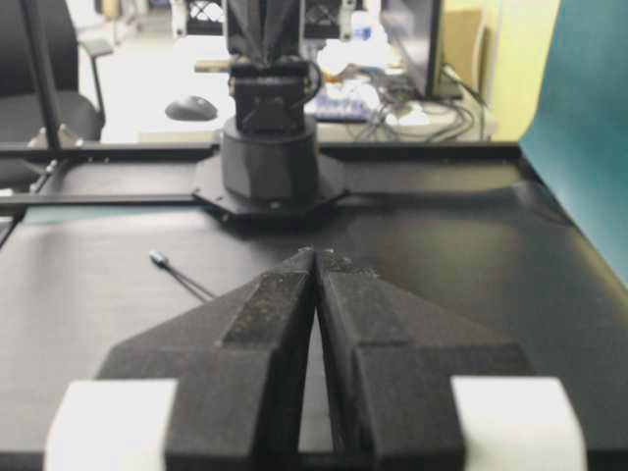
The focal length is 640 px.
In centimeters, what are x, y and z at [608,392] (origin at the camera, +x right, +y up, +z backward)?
(22.9, -11.3, -48.8)

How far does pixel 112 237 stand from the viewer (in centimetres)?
67.1

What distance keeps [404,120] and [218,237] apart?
1.672 ft

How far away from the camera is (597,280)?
2.045ft

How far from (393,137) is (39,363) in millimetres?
686

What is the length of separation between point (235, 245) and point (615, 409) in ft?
1.246

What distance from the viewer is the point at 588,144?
2.221ft

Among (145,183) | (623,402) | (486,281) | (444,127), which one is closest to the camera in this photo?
(623,402)

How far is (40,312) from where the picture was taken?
56.0 cm

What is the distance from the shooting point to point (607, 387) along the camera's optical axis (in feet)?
1.618

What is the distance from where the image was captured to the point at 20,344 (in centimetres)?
52.1

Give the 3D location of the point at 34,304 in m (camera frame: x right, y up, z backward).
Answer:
(-0.246, -0.054, -0.569)

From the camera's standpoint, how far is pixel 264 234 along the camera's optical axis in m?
0.687

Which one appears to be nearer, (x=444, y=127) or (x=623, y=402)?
(x=623, y=402)

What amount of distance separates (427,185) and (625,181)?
0.248 meters

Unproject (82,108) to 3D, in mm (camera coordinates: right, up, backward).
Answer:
(-668, 401, -1876)

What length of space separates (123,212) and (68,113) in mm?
1243

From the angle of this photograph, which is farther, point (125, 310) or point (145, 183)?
point (145, 183)

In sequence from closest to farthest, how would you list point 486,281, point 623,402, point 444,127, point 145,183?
1. point 623,402
2. point 486,281
3. point 145,183
4. point 444,127

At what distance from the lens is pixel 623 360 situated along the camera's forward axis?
518 mm

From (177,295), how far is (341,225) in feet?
0.697

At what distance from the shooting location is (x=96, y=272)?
61.5 cm

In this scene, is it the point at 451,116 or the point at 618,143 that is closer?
the point at 618,143
